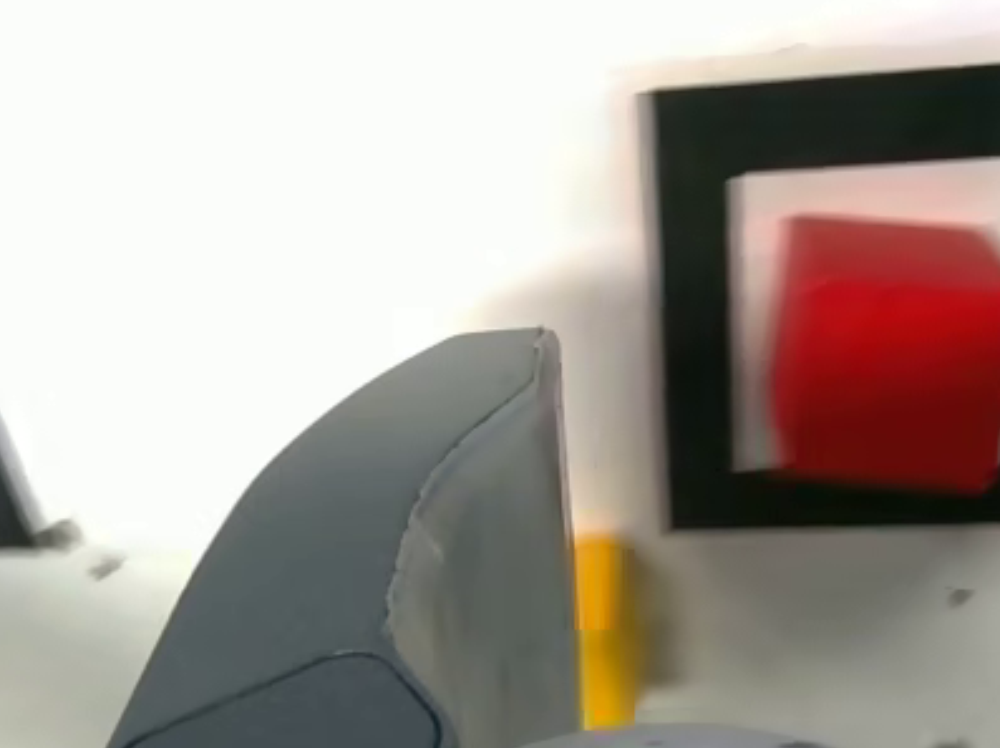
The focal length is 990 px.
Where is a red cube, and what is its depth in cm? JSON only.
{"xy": [910, 326], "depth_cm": 17.2}
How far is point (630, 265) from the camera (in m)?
0.214
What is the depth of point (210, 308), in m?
0.229
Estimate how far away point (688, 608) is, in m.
0.255
